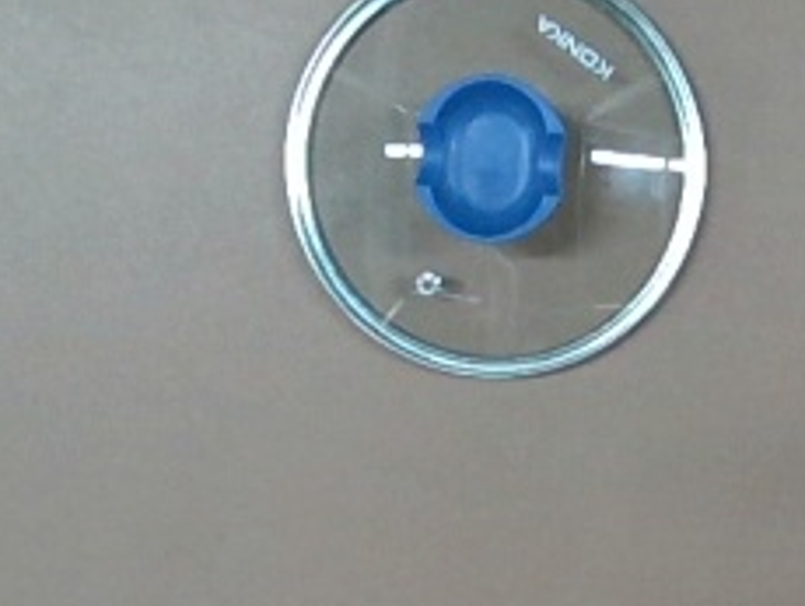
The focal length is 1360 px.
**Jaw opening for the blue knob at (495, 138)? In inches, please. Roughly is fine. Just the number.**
2

